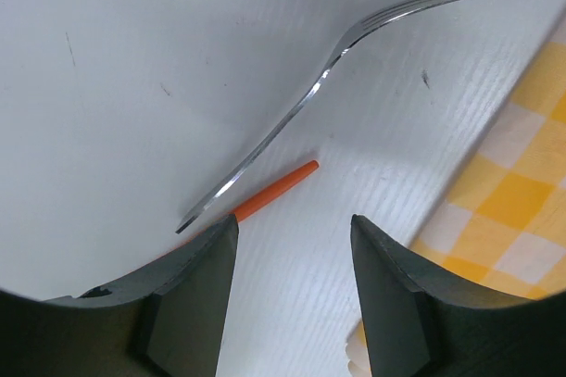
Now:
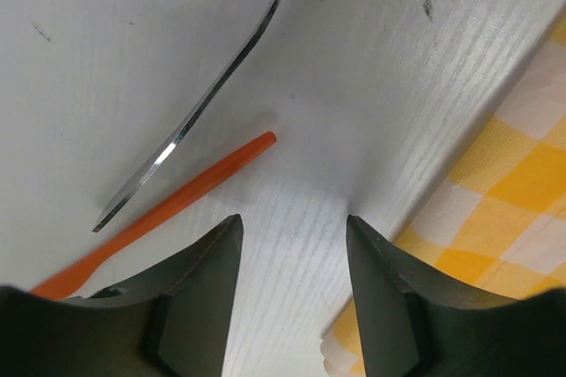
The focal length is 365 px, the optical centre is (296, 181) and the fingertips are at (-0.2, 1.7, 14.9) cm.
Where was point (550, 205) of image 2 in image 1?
[528, 224]
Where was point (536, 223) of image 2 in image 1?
[519, 239]
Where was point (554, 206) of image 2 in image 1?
[531, 225]
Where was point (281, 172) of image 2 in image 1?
[320, 190]
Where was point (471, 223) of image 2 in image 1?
[466, 236]
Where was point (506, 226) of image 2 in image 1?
[494, 240]
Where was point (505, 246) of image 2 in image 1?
[496, 257]
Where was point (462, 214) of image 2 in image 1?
[458, 227]
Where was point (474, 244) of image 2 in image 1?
[470, 253]
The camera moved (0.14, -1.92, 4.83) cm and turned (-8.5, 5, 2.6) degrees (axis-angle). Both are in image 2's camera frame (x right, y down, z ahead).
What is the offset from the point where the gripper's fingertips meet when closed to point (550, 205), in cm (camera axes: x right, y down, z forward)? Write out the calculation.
In image 1: (528, 224)
Lens distortion: small
Corrected for the turn = (528, 224) rotated by (8.5, -5, -2.6) degrees = (485, 160)
Parallax in x = 485 - 550 = -65 px
Pixels from centre = 485 - 296 = 189 px
Depth = (focal length · move right - pixels from centre · move ahead) / parallax = (365 · 0.14 - 189 · 4.83) / (-65) = (51.1 - 912.87) / (-65) = -861.77 / (-65) = 13.3 cm
Right of the camera = (x - centre x) · depth / focal length = (550 - 296) · 13.3 / 365 = 9.3 cm
Down from the camera = (y - centre y) · depth / focal length = (205 - 181) · 13.3 / 365 = 0.9 cm
Offset = (right, down, depth) - fingertips = (9.3, 0.9, 13.3) - (-0.2, 1.7, 14.9) = (9.5, -0.8, -1.6) cm
If I closed now, would that point be between the fingertips? no
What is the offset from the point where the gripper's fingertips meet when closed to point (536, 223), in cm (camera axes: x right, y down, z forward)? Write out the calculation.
In image 1: (519, 239)
Lens distortion: small
Corrected for the turn = (519, 239) rotated by (8.5, -5, -2.6) degrees = (476, 174)
Parallax in x = 476 - 536 = -60 px
Pixels from centre = 476 - 296 = 180 px
Depth = (focal length · move right - pixels from centre · move ahead) / parallax = (365 · 0.14 - 180 · 4.83) / (-60) = (51.1 - 869.4) / (-60) = -818.3 / (-60) = 13.6 cm
Right of the camera ≈ 9.1 cm
Down from the camera ≈ 1.6 cm
Offset = (right, down, depth) - fingertips = (9.1, 1.6, 13.6) - (-0.2, 1.7, 14.9) = (9.3, -0.1, -1.3) cm
If I closed now, would that point be between the fingertips? no
